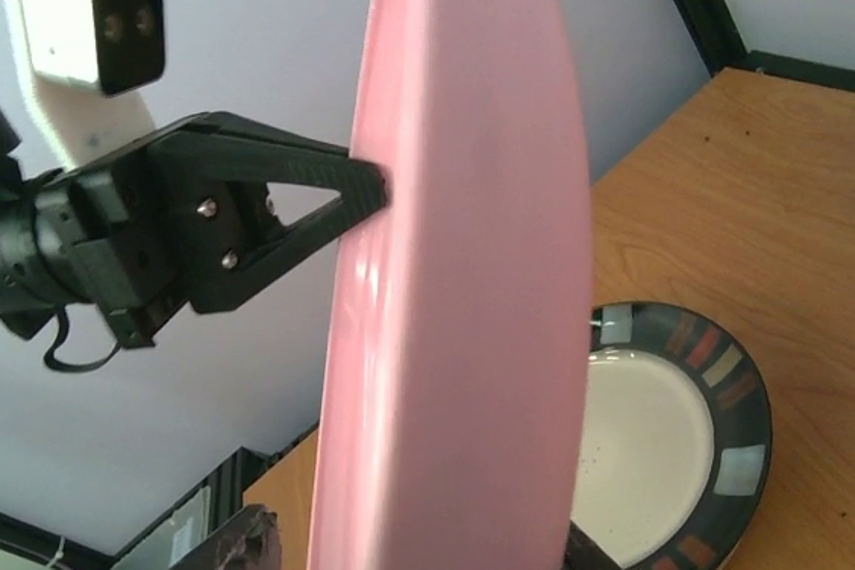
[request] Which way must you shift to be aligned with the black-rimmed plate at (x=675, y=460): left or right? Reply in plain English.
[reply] The lateral correction needed for the black-rimmed plate at (x=675, y=460) is to the right.
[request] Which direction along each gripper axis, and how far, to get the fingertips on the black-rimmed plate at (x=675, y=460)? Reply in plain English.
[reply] The fingertips will meet the black-rimmed plate at (x=675, y=460) after a gripper-frame move of 0.150 m right, 0.146 m down and 0.191 m forward.
